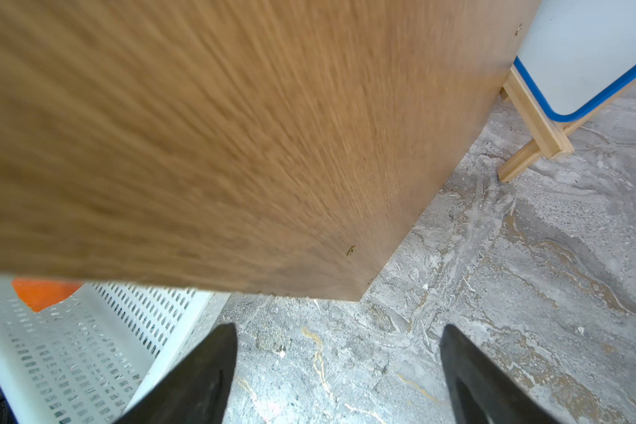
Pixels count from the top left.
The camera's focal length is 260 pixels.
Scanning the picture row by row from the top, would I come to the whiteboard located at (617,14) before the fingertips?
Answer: Yes.
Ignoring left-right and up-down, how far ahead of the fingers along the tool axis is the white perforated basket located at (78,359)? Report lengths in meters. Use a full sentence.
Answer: For the fingertips to be even with the white perforated basket located at (78,359), the arm must advance 0.136 m.
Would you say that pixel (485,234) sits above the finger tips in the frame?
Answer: Yes.
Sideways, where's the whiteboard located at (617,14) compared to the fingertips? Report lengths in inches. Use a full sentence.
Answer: I need to move sideways to line up with the whiteboard located at (617,14), and the move is 8.1 in right.
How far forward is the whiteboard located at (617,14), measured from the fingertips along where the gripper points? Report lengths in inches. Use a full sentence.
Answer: The forward offset of the whiteboard located at (617,14) from the gripper's fingertips along the gripper's axis is 6.5 in.
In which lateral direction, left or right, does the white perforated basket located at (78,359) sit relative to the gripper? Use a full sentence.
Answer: Relative to the gripper, the white perforated basket located at (78,359) is on the left.
